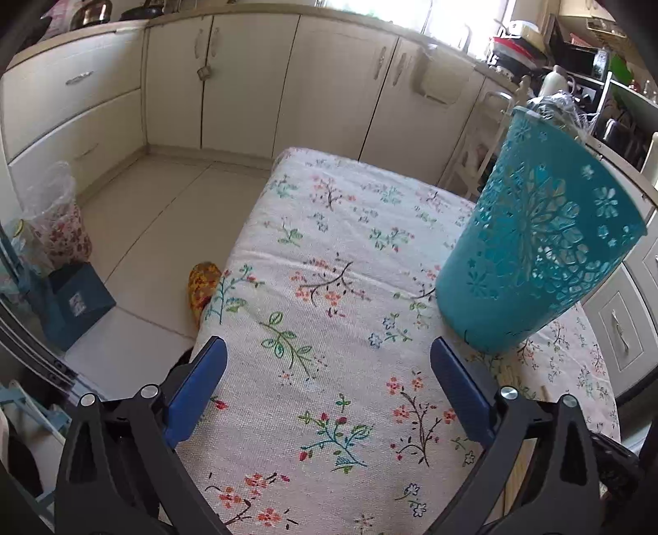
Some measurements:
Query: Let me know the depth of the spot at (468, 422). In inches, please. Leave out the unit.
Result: 2.7
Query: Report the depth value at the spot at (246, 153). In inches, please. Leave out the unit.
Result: 40.5
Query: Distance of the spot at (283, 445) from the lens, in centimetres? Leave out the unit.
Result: 9.8
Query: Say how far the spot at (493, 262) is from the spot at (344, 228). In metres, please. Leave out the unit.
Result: 0.130
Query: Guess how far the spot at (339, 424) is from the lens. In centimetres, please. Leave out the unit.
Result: 11.3
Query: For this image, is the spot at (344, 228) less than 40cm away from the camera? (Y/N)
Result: Y
